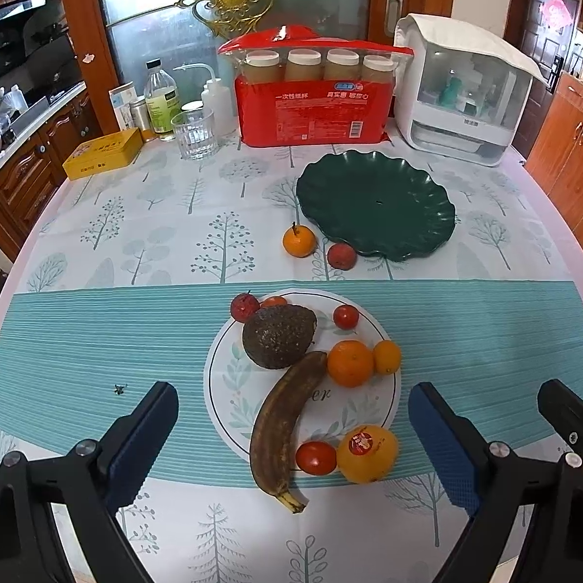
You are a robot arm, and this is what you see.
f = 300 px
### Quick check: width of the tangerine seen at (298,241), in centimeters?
4.2cm

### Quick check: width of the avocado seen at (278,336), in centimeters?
6.2cm

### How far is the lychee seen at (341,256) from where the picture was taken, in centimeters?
34.8cm

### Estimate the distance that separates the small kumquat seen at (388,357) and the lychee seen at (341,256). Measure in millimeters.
133mm

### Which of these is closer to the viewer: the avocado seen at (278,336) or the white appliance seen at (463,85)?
The avocado

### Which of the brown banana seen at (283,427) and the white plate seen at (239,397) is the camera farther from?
The white plate

